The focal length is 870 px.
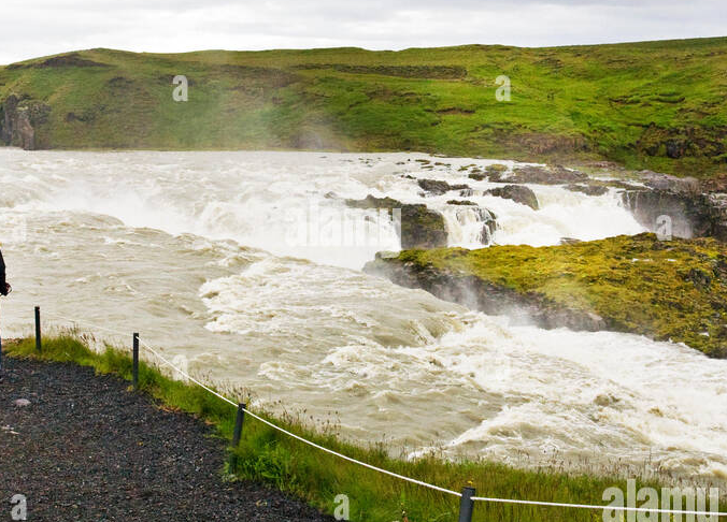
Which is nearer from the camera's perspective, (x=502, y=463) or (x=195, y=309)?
(x=502, y=463)

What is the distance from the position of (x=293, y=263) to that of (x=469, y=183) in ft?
76.7

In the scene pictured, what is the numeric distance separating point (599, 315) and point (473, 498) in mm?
22809

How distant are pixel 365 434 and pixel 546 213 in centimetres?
3790

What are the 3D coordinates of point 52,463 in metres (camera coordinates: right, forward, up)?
(-4.42, 12.21, -2.88)

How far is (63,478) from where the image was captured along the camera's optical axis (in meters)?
11.6

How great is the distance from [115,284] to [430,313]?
12.8 m

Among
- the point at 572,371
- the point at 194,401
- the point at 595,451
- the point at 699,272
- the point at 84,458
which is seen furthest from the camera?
the point at 699,272

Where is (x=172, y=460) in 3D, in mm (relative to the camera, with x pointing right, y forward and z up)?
(-2762, 12473, -2884)

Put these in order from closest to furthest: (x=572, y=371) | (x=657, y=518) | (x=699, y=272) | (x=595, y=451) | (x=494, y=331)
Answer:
(x=657, y=518) → (x=595, y=451) → (x=572, y=371) → (x=494, y=331) → (x=699, y=272)

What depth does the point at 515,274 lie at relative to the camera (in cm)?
3305

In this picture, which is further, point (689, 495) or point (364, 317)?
point (364, 317)

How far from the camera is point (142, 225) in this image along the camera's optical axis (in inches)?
2123

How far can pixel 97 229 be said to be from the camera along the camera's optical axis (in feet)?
164

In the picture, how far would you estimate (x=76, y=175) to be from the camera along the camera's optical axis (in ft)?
249

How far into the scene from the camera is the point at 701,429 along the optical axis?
20.1m

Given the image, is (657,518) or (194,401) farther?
(194,401)

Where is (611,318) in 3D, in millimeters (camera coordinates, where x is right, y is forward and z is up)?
(8212, 29108, -1919)

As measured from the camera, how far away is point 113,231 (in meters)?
49.6

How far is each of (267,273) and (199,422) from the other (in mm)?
23952

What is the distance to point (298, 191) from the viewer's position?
54772mm

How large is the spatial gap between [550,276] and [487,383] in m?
10.8

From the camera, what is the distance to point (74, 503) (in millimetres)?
10699
